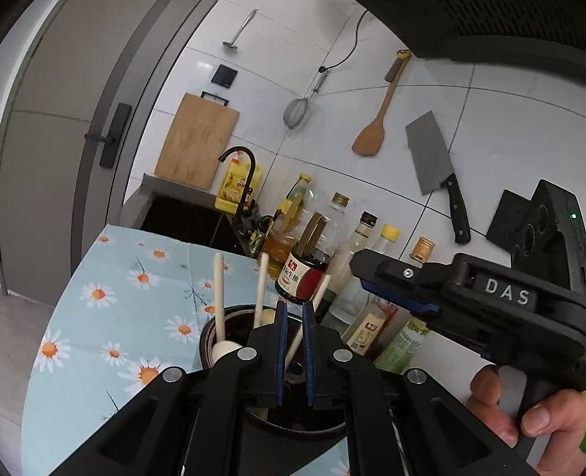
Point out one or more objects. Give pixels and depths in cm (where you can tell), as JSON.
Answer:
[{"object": "hanging wooden spatula", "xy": [372, 129], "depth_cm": 55.3}, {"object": "daisy-print cloth", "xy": [120, 300], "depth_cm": 28.4}, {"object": "dark round utensil holder", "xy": [209, 339]}, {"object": "black tap", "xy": [252, 168], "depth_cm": 88.8}, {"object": "cleaver", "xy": [434, 160], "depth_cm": 38.4}, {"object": "thin cream stick", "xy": [321, 290]}]

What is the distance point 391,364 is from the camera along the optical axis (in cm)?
31.5

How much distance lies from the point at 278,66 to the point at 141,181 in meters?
0.780

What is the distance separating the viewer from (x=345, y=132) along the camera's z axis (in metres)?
0.662

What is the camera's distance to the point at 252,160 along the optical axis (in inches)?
34.24

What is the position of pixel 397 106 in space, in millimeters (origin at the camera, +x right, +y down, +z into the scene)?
(264, -340, 506)

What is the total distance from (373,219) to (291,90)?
0.825 metres

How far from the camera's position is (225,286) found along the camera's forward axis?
467 mm

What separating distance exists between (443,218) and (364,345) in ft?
0.845

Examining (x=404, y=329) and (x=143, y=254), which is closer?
(x=404, y=329)

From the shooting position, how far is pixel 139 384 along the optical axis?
0.186 metres

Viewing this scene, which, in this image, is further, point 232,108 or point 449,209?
point 232,108

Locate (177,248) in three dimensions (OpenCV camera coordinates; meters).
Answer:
(-0.271, 0.022, 0.518)

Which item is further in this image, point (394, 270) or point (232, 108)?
point (232, 108)

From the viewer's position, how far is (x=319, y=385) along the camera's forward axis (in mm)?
68

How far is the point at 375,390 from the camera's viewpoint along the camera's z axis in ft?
0.193

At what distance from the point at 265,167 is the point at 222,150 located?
0.221 metres

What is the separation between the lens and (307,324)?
0.327ft
